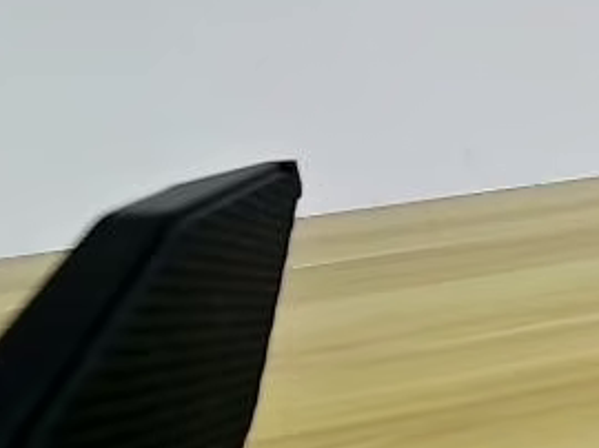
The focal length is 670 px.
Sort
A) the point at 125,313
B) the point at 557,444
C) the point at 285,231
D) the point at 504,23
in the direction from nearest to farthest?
1. the point at 125,313
2. the point at 285,231
3. the point at 557,444
4. the point at 504,23

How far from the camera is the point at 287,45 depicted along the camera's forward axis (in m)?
0.585

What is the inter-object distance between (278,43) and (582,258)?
313 mm

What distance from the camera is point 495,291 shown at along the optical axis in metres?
0.462

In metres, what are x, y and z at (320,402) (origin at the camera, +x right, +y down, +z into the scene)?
(0.013, 0.092, 0.368)

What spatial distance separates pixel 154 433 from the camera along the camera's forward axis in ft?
0.232

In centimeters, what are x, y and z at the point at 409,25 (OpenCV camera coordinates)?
(9.4, -17.4, 56.9)

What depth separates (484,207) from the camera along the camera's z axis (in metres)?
0.623

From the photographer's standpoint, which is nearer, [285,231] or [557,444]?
[285,231]

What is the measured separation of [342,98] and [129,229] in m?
0.540

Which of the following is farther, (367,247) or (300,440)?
(367,247)

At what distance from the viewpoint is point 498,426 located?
32.4cm

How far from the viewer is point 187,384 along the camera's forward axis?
0.075 m

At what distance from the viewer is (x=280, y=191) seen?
0.095 m

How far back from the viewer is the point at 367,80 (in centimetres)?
59.0

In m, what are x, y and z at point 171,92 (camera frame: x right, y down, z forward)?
(-0.108, -0.116, 0.610)

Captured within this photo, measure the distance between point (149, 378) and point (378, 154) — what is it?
559 millimetres

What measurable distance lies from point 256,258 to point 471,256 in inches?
18.26

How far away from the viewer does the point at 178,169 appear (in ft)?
2.104

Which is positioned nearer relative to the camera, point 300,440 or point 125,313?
point 125,313

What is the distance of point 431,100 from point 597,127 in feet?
0.544

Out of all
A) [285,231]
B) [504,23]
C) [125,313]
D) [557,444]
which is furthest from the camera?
[504,23]

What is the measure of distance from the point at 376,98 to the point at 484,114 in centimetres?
10.2
